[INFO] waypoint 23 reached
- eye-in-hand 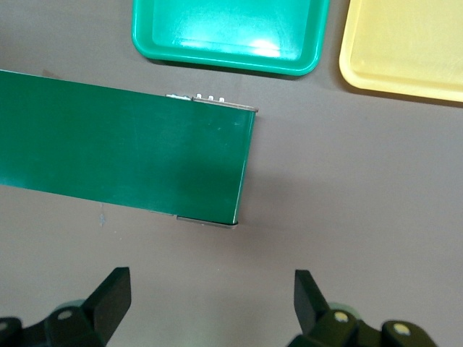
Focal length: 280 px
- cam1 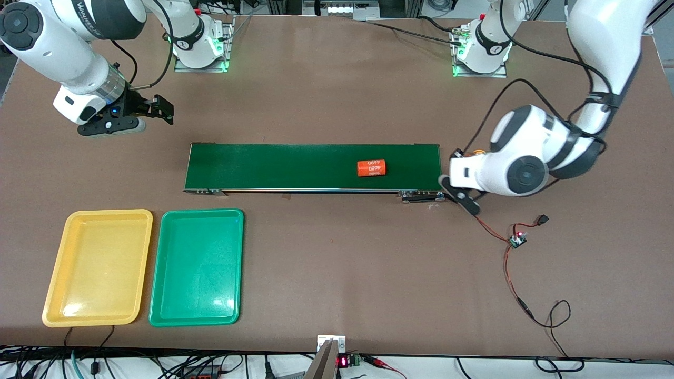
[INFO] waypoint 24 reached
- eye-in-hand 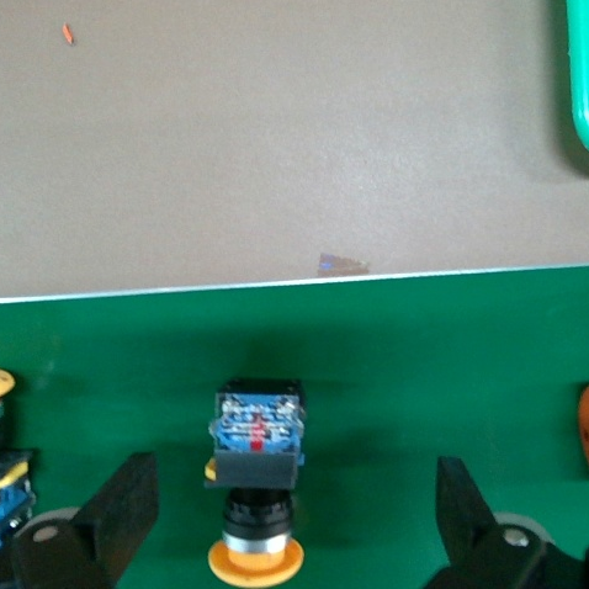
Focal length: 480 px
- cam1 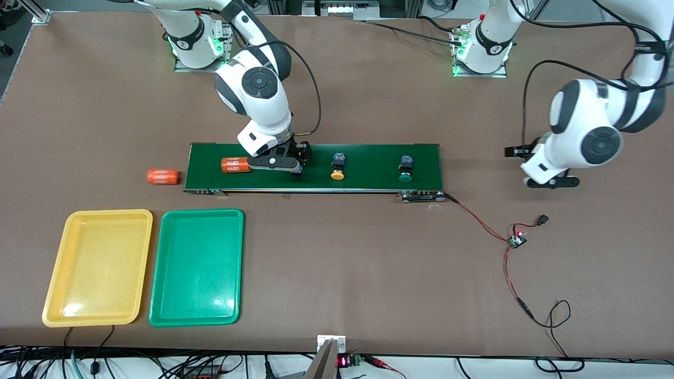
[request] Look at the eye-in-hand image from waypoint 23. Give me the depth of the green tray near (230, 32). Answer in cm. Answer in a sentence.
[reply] Relative to the camera, the green tray near (230, 32) sits at a depth of 38.6 cm.
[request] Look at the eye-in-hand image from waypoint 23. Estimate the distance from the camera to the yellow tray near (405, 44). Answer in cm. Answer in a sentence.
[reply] Looking through the camera, the yellow tray near (405, 44) is about 37.7 cm away.
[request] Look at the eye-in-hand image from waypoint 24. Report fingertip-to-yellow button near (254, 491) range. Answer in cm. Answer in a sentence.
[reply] The gap between the jaw tips and the yellow button near (254, 491) is about 3.5 cm.
